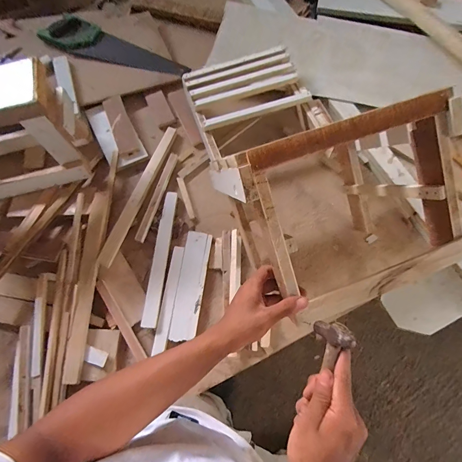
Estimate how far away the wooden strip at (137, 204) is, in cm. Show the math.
Edge pixels: (173, 128), (101, 266)
Physical span ≈ 38.6 cm
Span in pixels = √((173 - 101)² + (266 - 128)²) = 156 px
Focal length ≈ 300 px
Depth = focal length · physical span / span in pixels = 300 · 38.6 / 156 = 74.2 cm
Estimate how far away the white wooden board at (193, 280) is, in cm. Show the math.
Edge pixels: (200, 232), (181, 341)
Physical span ≈ 24.9 cm
Span in pixels = √((200 - 181)² + (341 - 232)²) = 111 px
Depth = focal length · physical span / span in pixels = 300 · 24.9 / 111 = 67.3 cm
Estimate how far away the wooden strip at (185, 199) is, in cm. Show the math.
Edge pixels: (178, 177), (193, 220)
Physical span ≈ 11.6 cm
Span in pixels = √((193 - 178)² + (220 - 177)²) = 46 px
Depth = focal length · physical span / span in pixels = 300 · 11.6 / 46 = 75.7 cm
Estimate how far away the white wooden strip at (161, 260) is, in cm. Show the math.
Edge pixels: (173, 192), (148, 329)
Physical span ≈ 31.8 cm
Span in pixels = √((173 - 148)² + (329 - 192)²) = 139 px
Depth = focal length · physical span / span in pixels = 300 · 31.8 / 139 = 68.6 cm
